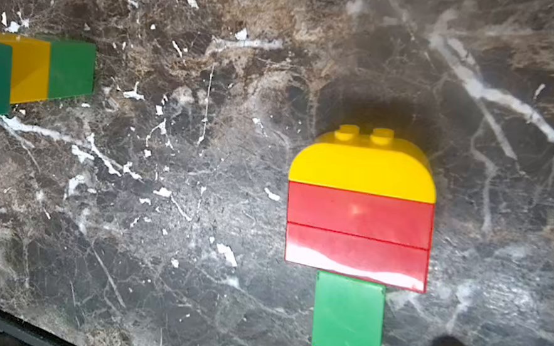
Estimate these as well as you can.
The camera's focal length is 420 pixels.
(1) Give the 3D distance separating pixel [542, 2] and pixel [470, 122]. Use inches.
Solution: 2.2 inches.
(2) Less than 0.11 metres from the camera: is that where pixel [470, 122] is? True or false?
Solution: False.
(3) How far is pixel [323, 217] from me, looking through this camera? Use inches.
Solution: 8.1 inches.
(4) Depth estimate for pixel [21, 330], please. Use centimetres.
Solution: 33.5 centimetres.
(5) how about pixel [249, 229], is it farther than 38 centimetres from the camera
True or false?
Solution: False.
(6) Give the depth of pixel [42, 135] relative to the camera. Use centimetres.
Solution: 28.8 centimetres.
